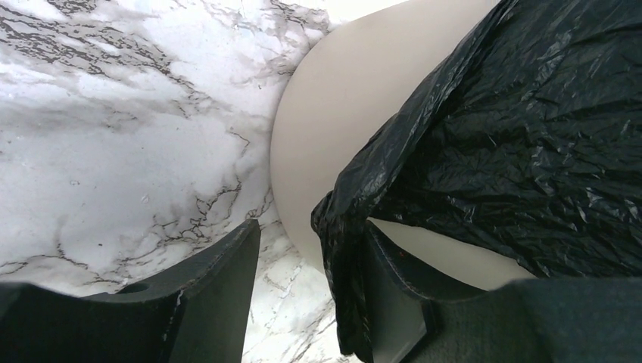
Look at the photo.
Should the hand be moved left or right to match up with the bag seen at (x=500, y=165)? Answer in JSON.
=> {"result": "right"}
